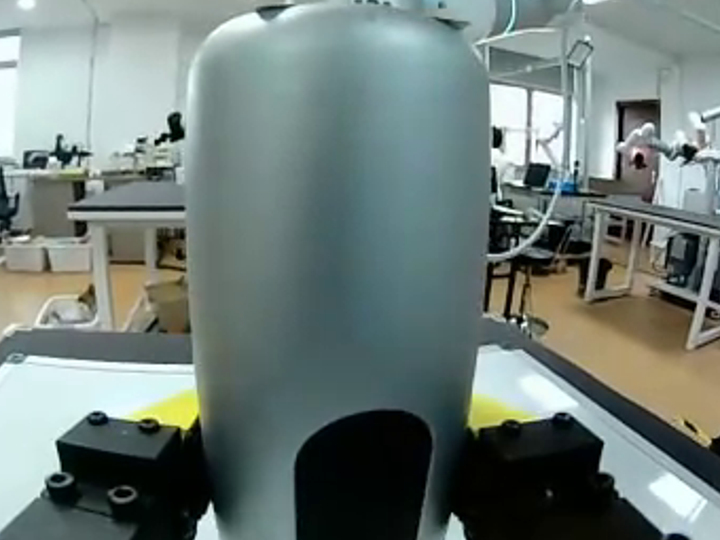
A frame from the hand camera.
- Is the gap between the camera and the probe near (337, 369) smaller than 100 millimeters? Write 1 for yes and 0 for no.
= 1
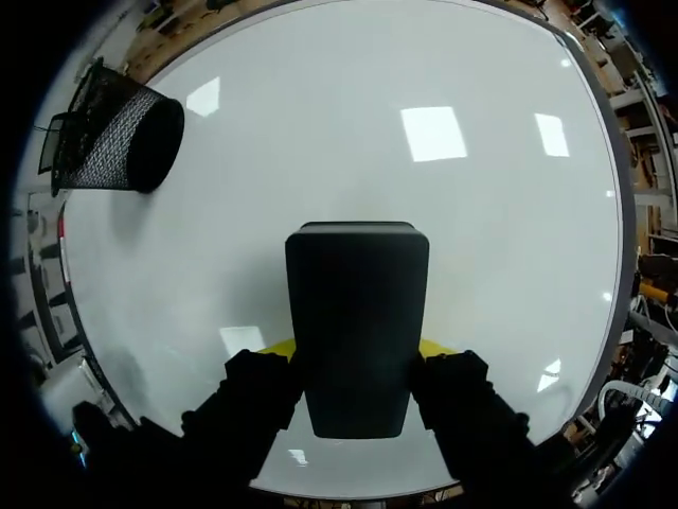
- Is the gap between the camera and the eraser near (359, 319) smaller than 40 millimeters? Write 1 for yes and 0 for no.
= 0
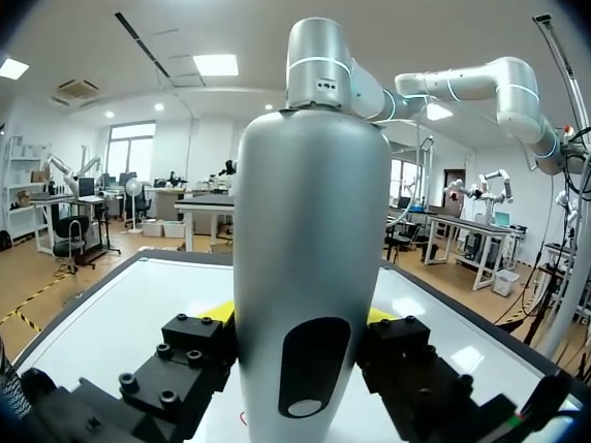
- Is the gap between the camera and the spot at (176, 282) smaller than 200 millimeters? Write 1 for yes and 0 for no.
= 0
